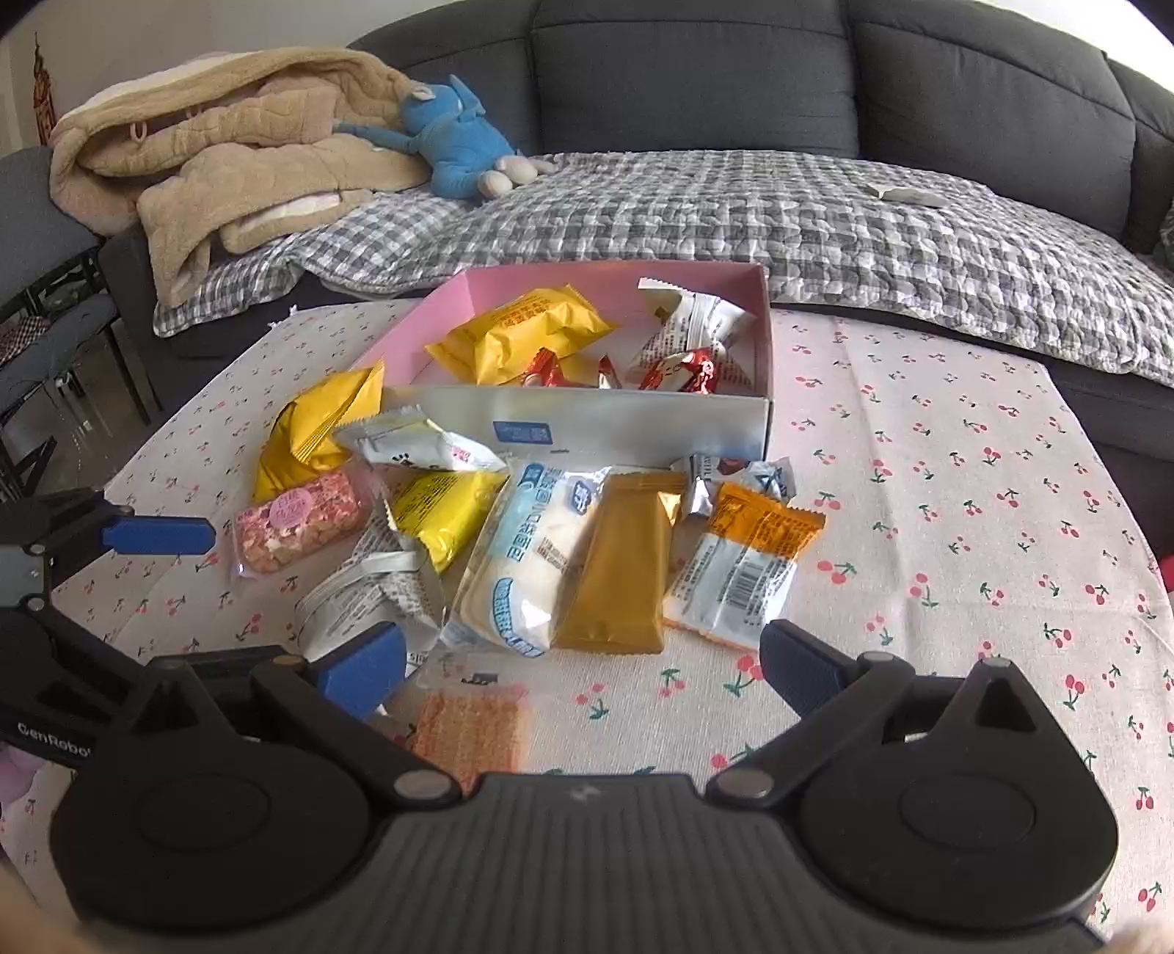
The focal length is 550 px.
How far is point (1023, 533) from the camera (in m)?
0.213
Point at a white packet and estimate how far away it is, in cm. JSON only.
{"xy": [397, 435], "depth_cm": 24.1}
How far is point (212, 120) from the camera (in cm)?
60.0
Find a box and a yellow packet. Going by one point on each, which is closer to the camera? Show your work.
Box: pixel (577, 425), depth ≈ 27.1 cm
Yellow packet: pixel (491, 349), depth ≈ 32.7 cm
Compare the depths: 27.1 < 32.7
Closer: box
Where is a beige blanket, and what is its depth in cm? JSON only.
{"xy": [226, 147], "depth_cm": 62.9}
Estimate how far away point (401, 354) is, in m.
0.368
